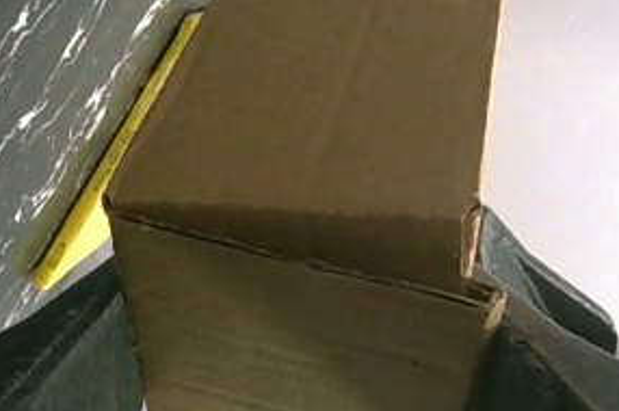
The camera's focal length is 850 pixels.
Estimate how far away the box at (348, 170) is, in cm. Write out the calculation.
Actual span ≈ 4.6 cm
Opposite edges: (126, 160), (478, 177)
Apparent span = √((478 - 126)² + (177 - 160)²) = 352 px
Depth = focal length · actual span / apparent span = 850 · 4.6 / 352 = 11.1 cm
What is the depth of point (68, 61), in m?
0.38
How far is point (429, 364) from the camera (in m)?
0.11
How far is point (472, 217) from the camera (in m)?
0.10
